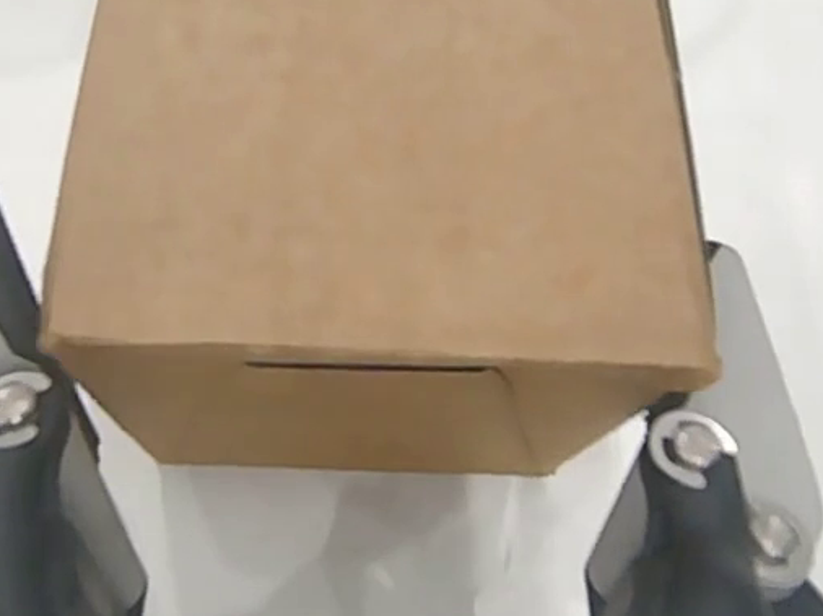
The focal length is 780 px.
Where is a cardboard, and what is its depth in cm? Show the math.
Location: (381, 177)
Endpoints: (65, 161), (694, 186)
Span in pixels = sqrt((694 - 65)**2 + (186 - 161)**2) = 629 px
Actual span ~ 7.6 cm
Distance from the camera = focal length * actual span / span in pixels = 780 * 7.6 / 629 = 9.4 cm
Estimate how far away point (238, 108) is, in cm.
9.6
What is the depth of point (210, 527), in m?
0.151
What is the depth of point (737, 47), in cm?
21.3
